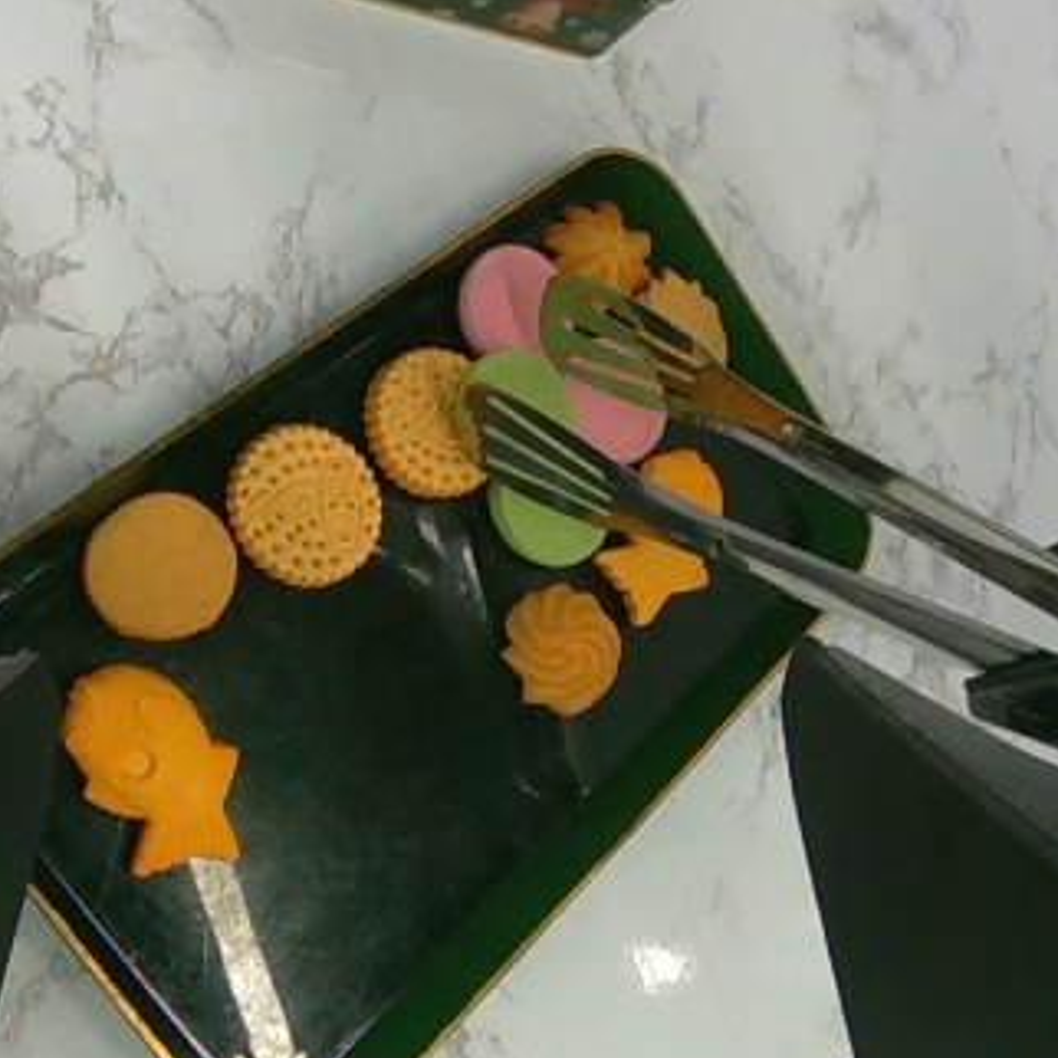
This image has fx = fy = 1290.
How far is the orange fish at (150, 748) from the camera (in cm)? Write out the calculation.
Physical size ~ 5.6 cm
Endpoints: (118, 666), (195, 858)
Size in pixels = sqrt((195 - 118)**2 + (858 - 666)**2) = 207 px
Depth = focal length * physical size / size in pixels = 1290 * 5.6 / 207 = 34.9 cm
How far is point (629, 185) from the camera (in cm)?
45.8
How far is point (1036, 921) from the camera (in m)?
0.087
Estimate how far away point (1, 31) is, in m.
0.375
